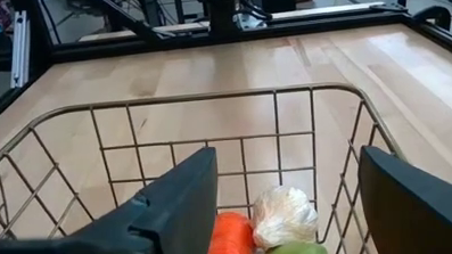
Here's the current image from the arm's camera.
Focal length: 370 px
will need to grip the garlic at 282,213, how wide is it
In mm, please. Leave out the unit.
36
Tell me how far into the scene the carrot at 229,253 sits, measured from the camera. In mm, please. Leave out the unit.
176
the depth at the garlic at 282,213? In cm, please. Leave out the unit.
19.7
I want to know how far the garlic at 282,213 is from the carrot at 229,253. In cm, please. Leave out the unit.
3.7
